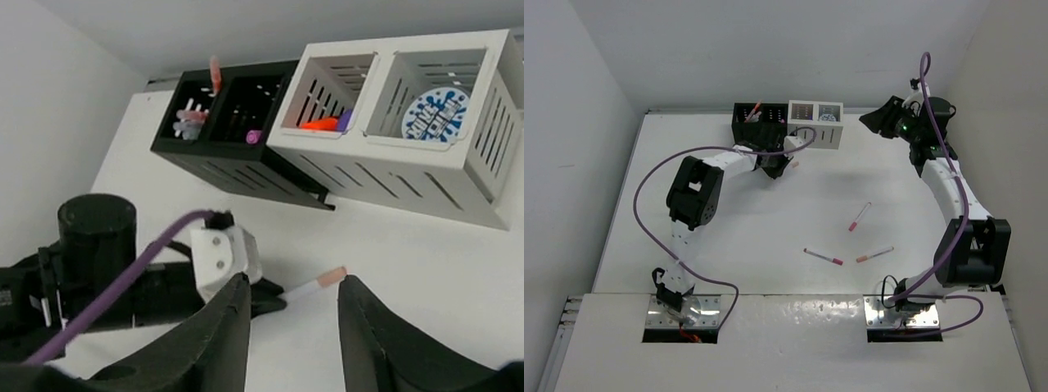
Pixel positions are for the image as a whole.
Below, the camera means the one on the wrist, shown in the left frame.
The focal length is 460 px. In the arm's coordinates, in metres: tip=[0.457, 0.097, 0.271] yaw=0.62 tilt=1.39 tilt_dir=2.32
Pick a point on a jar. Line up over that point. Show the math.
Jar: at (433, 115)
Going straight down, the gripper lands at: (511, 385)
Offset right in the image ≈ 0.005 m, ignoring height (the point only appears left of the landing spot because of the viewpoint)
Offset up in the image ≈ 0.192 m
Image right, in the arm's axes = (cos(yaw), sin(yaw)) = (cos(0.62), sin(0.62)) = (0.814, 0.581)
Image up, in the arm's axes = (-sin(yaw), cos(yaw)) = (-0.581, 0.814)
Move = offset right × image right + offset up × image up = 0.005 × (0.814, 0.581) + 0.192 × (-0.581, 0.814) = (-0.107, 0.159) m
New position = tip + move = (0.457, 0.097) + (-0.107, 0.159) = (0.350, 0.256) m
Length of the move = √((-0.107)² + 0.159²) = 0.192 m
Lined up to begin with (within 0.02 m)? 0.192 ≥ 0.02, so no
